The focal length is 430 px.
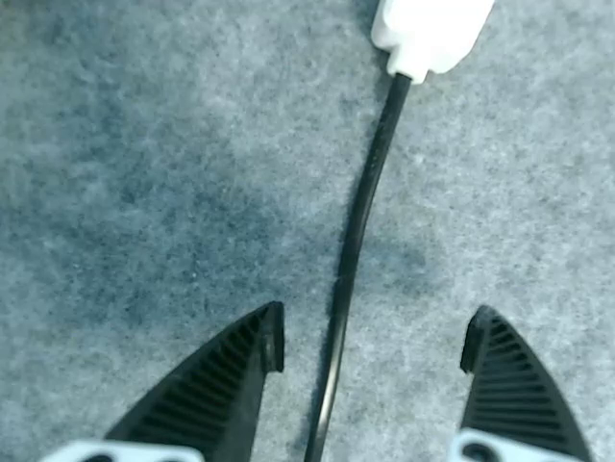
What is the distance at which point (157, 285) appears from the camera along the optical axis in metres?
0.129

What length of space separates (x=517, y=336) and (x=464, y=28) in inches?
3.25

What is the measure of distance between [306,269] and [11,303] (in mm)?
85

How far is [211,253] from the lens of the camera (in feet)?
0.427

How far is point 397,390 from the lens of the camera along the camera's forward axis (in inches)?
5.36

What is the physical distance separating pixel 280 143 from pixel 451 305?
7.4cm

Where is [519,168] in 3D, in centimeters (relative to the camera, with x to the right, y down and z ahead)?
(6.4, -2.0, 14.0)

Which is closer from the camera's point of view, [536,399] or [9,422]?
[536,399]

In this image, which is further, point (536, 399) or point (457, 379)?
point (457, 379)

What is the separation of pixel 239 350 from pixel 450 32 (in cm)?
10.1

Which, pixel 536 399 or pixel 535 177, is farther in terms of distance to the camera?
pixel 535 177

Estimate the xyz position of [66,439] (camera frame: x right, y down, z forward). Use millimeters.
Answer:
(-74, 61, 127)

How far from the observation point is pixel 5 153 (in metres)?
0.124

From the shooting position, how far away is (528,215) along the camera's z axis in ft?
0.460

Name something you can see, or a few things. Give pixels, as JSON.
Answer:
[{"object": "black cable", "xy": [357, 231]}]

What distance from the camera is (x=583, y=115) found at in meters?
0.142

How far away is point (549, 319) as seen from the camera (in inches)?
5.56

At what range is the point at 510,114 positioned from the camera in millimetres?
139
